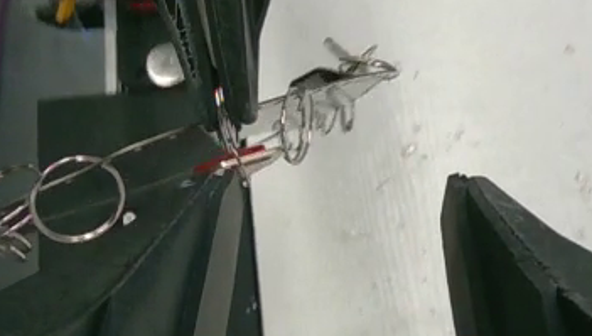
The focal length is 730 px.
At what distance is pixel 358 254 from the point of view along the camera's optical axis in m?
0.480

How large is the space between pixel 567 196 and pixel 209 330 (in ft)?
1.345

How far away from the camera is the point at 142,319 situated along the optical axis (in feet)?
0.296

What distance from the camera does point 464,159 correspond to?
49.6 centimetres

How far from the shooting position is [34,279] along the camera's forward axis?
0.094 meters

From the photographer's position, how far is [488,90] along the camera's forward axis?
0.509 m

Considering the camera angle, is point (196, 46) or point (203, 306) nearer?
point (203, 306)

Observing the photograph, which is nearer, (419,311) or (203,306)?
(203,306)

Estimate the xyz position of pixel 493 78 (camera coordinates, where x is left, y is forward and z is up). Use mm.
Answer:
(-142, 510, 64)

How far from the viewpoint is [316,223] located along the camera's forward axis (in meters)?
0.485

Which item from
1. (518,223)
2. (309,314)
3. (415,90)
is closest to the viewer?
(518,223)

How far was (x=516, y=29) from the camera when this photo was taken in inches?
20.49

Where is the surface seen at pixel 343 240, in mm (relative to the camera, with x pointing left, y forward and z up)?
(-32, 482, -46)

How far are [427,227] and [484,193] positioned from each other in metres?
0.361

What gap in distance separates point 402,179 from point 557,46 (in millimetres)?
156

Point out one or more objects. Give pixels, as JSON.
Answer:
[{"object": "keyring", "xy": [78, 200]}]

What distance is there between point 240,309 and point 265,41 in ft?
0.602

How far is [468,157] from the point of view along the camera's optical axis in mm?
496
